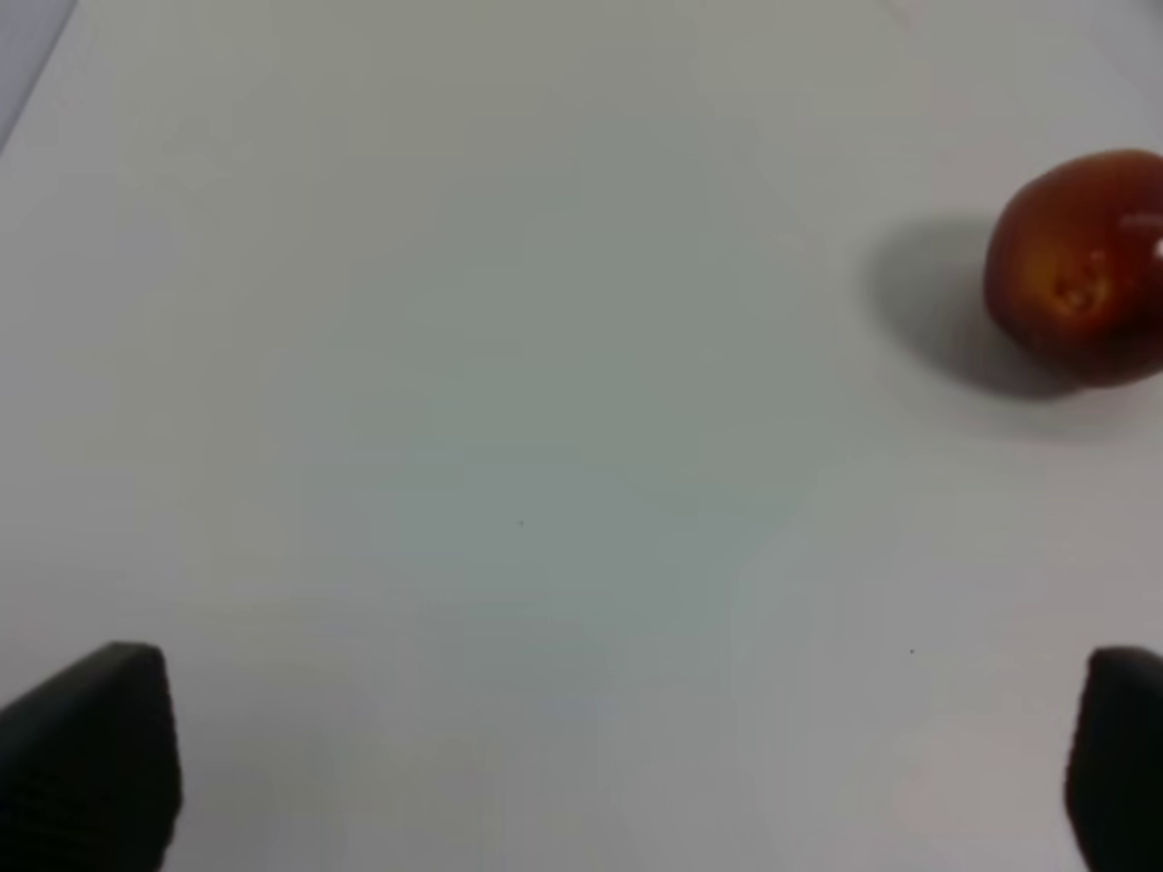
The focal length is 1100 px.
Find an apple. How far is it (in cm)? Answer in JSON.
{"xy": [1078, 269], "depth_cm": 35.2}
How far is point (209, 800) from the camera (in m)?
0.318
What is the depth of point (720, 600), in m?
0.353
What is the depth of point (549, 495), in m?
0.371
